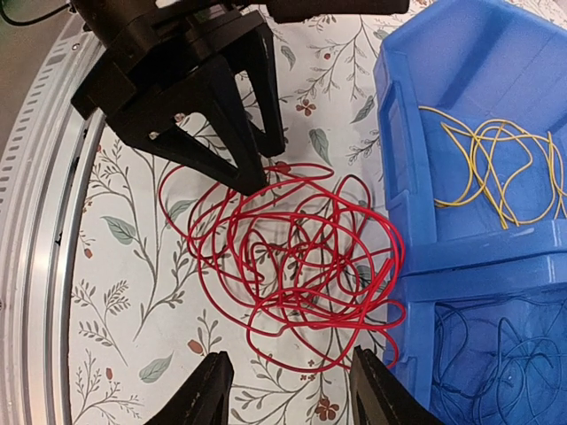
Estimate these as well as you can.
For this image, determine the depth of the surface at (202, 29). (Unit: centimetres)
10.1 cm
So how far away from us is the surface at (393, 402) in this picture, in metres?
0.060 m
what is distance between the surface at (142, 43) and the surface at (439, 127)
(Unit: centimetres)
21.5 cm
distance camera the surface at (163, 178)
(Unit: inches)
8.0 in
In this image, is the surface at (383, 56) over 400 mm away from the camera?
Nope
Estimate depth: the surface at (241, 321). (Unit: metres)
0.176 m
